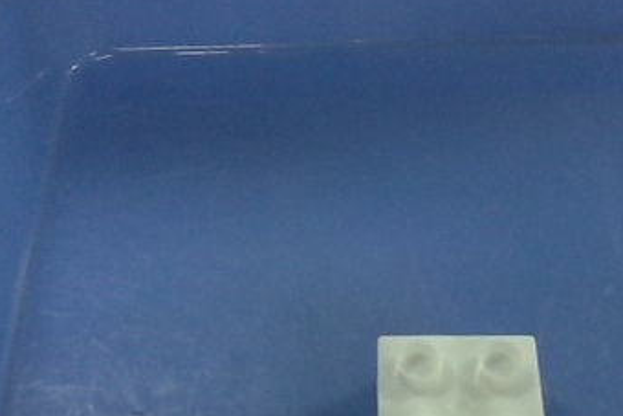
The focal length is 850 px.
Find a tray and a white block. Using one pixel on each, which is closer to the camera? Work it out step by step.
Tray: pixel (198, 153), depth ≈ 22.4 cm
White block: pixel (459, 400), depth ≈ 16.3 cm
Compare the depths: 16.3 < 22.4
Closer to the camera: white block
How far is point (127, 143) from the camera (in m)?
0.23
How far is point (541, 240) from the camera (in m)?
0.21
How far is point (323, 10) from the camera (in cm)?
24.2
